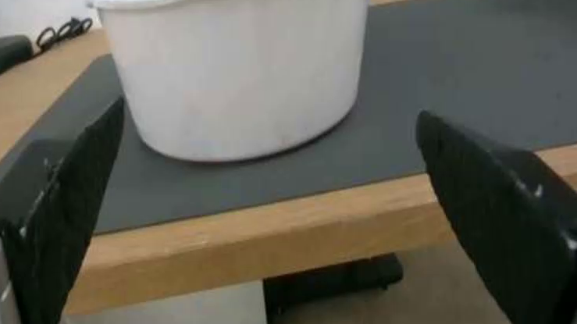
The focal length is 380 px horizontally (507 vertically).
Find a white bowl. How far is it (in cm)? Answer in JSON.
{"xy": [238, 48], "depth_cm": 22.3}
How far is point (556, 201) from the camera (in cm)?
7.8
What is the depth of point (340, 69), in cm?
25.8
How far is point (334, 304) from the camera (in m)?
1.180
